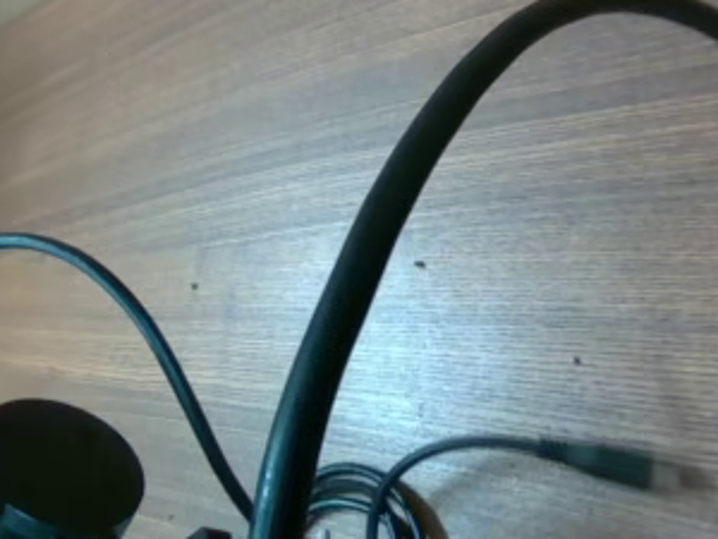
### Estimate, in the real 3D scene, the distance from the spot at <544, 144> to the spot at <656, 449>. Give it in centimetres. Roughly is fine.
approx. 15 cm

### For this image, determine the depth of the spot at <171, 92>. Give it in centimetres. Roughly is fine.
approx. 59 cm

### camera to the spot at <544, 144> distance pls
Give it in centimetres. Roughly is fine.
approx. 38 cm

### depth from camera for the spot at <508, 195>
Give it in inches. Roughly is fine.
approx. 15 in

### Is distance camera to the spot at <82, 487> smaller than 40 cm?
yes

